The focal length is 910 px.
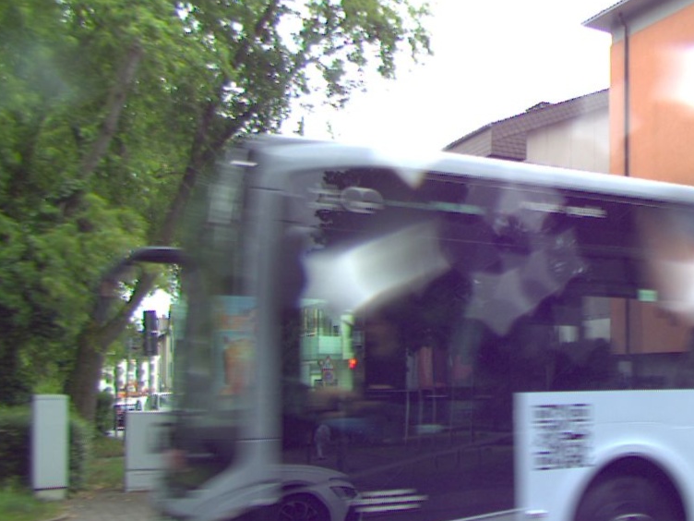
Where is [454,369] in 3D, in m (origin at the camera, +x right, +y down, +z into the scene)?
(0.68, 0.66, 5.76)

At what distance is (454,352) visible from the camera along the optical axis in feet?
19.4

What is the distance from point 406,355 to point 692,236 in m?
2.29

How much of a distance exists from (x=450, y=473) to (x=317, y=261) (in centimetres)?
148

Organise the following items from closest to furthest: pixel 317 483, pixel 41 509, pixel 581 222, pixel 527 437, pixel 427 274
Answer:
pixel 317 483 → pixel 527 437 → pixel 581 222 → pixel 427 274 → pixel 41 509

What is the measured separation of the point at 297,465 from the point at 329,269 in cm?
107

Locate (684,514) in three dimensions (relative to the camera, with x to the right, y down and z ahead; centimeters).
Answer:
(235, 170, 596)

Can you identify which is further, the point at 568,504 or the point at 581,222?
the point at 581,222

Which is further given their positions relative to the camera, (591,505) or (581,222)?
(581,222)

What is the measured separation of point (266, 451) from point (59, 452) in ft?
25.4

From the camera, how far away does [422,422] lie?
569 cm

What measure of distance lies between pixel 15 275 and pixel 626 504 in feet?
34.4

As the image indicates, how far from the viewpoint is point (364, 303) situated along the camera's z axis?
5.15 meters

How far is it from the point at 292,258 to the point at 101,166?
11791 millimetres

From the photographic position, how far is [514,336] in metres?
5.83

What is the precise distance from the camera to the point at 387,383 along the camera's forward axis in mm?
5545

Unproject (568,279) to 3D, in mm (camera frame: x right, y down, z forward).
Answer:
(2008, 145, 8132)

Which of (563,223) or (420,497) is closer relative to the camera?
(420,497)

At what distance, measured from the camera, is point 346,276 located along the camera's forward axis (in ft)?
16.5

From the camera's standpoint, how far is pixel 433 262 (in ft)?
25.3

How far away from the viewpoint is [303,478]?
514 cm

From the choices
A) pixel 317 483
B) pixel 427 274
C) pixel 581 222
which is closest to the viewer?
pixel 317 483

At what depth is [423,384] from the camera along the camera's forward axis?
6005mm
